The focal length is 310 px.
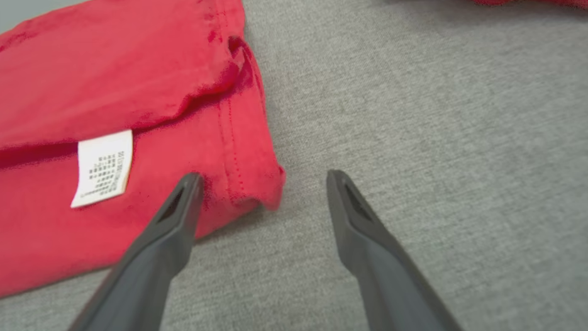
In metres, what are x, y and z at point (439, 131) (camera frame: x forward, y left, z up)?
(0.129, -0.057, 0.014)

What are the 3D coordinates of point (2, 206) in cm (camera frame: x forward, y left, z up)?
(12.7, 13.6, -2.0)

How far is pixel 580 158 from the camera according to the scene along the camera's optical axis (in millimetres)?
120

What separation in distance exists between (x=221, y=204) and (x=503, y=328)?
9.4 cm

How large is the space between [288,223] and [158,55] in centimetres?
12.4

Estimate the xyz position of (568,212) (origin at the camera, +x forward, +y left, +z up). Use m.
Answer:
(0.111, -0.090, -0.015)

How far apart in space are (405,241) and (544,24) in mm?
130

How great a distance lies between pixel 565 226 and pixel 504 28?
0.098 metres

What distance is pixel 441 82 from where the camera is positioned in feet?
0.464

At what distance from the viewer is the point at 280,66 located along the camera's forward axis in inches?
6.20

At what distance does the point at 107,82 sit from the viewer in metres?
0.162

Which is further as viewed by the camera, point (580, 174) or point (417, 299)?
point (580, 174)

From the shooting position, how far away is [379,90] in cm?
14.2

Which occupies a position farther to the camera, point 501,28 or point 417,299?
point 501,28

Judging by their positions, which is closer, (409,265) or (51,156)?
(409,265)

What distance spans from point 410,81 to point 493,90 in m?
0.032

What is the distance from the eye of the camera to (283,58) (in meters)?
0.160

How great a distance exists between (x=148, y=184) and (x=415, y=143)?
4.25 inches

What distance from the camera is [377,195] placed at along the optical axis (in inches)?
4.67

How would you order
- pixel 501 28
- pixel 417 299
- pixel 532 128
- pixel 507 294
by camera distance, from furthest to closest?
pixel 501 28, pixel 532 128, pixel 507 294, pixel 417 299

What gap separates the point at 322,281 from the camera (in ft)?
0.347

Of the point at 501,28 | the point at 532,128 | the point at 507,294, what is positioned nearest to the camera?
the point at 507,294

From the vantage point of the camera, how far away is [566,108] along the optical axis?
13.0cm
